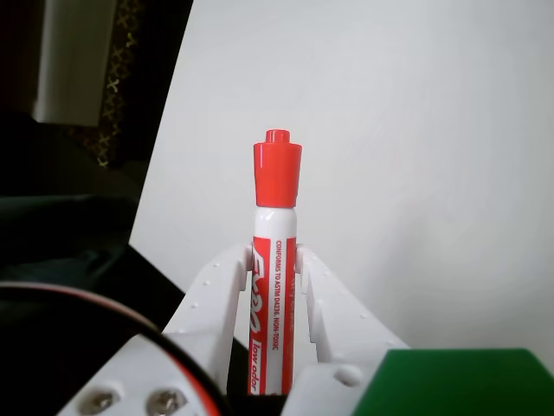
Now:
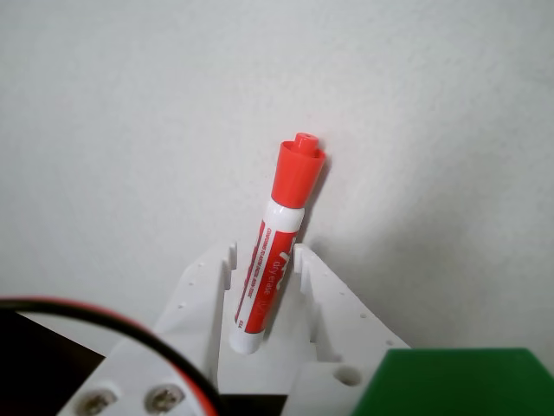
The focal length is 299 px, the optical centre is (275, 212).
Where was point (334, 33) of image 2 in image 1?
[382, 189]
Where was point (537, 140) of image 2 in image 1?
[464, 251]
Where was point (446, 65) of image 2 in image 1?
[427, 212]
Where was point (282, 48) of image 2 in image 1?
[360, 189]
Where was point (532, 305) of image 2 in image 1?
[464, 333]
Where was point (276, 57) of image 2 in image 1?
[357, 192]
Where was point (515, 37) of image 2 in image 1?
[456, 208]
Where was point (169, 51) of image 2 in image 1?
[311, 178]
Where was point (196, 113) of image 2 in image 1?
[315, 204]
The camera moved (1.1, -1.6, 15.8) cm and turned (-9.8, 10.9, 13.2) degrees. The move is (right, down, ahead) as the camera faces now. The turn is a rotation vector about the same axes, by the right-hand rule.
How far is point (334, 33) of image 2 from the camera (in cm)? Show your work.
In image 1: (382, 189)
Lens distortion: small
Without the rotation = (382, 189) rotated by (9.8, -10.9, -13.2) degrees = (310, 122)
Parallax in y = 122 - 33 = 89 px
Pixels from centre = 122 - 212 = -90 px
Depth = (focal length * move down - pixels from centre * move ahead) / parallax = (299 * (-1.6) - (-90) * 15.8) / 89 = (-478.4 - (-1422)) / 89 = 943.6 / 89 = 10.6 cm
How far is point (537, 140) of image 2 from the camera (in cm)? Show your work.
In image 1: (464, 251)
Lens distortion: small
Without the rotation = (464, 251) rotated by (9.8, -10.9, -13.2) degrees = (391, 165)
Parallax in x = 391 - 537 = -146 px
Pixels from centre = 391 - 275 = 116 px
Depth = (focal length * move right - pixels from centre * move ahead) / parallax = (299 * 1.1 - 116 * 15.8) / (-146) = (328.9 - 1832.8) / (-146) = -1503.9 / (-146) = 10.3 cm
